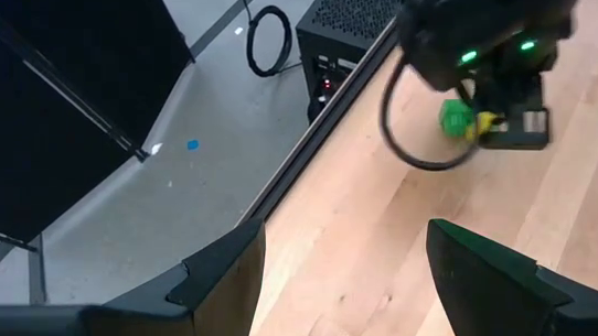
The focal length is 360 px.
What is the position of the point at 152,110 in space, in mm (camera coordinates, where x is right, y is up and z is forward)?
(-619, 243, 1552)

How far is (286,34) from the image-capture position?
1583mm

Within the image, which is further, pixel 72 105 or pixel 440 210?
pixel 72 105

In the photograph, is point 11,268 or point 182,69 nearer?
point 11,268

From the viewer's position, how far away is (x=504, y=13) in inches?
8.46

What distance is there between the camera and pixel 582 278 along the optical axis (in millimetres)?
354

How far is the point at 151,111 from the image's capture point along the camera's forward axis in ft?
5.098

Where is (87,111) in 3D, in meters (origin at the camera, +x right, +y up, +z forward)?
(-0.718, 0.191, 1.251)

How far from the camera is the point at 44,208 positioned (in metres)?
1.372

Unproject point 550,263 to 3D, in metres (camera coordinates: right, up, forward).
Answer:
(0.270, -0.103, 0.365)

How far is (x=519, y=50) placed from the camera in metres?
0.274

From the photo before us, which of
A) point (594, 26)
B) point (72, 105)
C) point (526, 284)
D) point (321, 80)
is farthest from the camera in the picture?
point (72, 105)

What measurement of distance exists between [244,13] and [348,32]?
1.098m

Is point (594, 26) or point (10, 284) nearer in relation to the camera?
point (594, 26)

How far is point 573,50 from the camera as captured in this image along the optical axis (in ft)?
1.577

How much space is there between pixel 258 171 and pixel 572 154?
3.686ft

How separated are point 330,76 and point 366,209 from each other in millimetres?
694

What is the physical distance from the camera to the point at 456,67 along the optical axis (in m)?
0.244

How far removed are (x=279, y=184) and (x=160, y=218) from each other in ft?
3.621

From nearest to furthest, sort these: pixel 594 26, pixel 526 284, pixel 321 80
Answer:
pixel 526 284, pixel 594 26, pixel 321 80

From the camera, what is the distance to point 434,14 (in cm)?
22.2

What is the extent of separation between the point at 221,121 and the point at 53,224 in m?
0.775

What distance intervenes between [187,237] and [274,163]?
43.1 cm
